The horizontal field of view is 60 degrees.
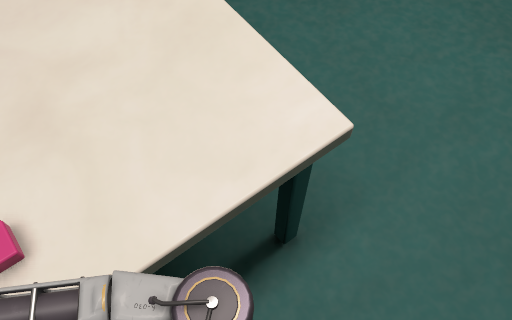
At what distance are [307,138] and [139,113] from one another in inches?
16.47

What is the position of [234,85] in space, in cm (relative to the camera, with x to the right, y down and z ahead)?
(-5.5, -19.2, 115.2)

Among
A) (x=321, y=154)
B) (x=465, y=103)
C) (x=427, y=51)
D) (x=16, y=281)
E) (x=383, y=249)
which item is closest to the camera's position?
(x=16, y=281)

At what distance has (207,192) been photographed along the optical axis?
999 mm

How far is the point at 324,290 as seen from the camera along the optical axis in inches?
66.22

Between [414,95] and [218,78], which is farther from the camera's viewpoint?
[414,95]

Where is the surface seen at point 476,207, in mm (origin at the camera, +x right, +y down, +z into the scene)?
(914, 197, 1853)

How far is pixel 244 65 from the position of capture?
1.186m

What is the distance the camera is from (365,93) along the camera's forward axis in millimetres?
2150

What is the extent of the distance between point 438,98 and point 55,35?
168.7 centimetres

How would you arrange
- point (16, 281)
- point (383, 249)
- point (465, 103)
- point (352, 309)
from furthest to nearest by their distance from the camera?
point (465, 103)
point (383, 249)
point (352, 309)
point (16, 281)

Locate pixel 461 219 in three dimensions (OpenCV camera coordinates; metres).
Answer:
(0.839, 0.243, 1.826)

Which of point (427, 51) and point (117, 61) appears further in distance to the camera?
point (427, 51)

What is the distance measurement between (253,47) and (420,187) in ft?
3.504

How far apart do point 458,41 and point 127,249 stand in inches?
81.76

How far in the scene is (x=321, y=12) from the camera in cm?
242.7

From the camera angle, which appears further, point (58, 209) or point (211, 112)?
point (211, 112)

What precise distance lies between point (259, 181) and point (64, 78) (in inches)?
23.16

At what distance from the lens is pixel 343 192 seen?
188.6 cm

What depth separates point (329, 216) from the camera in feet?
6.010

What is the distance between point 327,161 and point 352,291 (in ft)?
1.854

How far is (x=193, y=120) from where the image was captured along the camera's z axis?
1097mm

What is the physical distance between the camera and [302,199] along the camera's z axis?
1.465 meters
